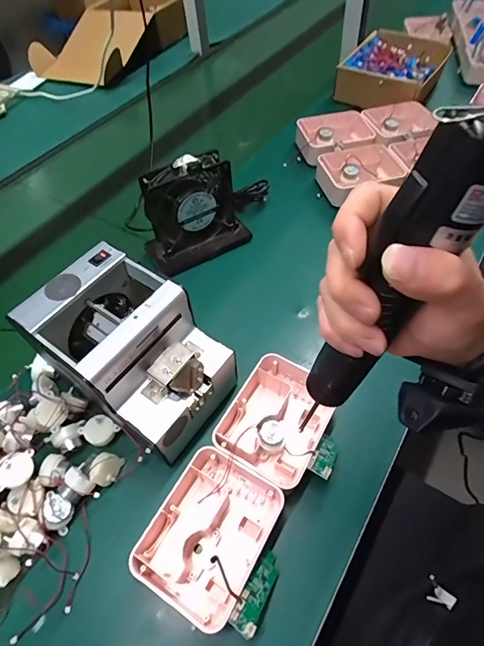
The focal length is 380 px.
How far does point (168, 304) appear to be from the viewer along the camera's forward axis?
367 millimetres

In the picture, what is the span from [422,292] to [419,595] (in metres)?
0.421

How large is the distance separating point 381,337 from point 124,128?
891mm

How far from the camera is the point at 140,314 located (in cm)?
35.7

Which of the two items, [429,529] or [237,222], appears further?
[237,222]

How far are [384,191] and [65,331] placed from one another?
0.336 m

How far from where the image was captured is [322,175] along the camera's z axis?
0.654 m

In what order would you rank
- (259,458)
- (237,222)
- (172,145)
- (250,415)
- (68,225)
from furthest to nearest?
1. (172,145)
2. (68,225)
3. (237,222)
4. (250,415)
5. (259,458)

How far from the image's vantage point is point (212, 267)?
1.993 feet

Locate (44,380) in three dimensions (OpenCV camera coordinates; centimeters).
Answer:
(-22.8, 6.6, 44.2)

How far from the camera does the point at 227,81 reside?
112.6 centimetres

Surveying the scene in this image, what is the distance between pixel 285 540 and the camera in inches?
15.92

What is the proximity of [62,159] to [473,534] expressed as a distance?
95.4 centimetres

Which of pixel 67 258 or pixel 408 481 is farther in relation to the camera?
pixel 67 258

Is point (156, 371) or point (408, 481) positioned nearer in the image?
point (156, 371)

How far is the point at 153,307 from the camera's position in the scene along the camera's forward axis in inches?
14.24

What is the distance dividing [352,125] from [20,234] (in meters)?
0.715

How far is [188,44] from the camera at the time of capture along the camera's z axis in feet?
3.543

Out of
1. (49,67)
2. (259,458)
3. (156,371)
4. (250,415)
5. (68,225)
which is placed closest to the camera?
(156,371)

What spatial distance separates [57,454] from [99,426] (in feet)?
0.165

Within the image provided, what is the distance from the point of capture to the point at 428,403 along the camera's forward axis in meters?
0.247

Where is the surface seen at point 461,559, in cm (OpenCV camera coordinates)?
(25.1, 27.0, 43.6)

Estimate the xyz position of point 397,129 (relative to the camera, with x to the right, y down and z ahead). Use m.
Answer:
(0.283, -0.352, 0.695)
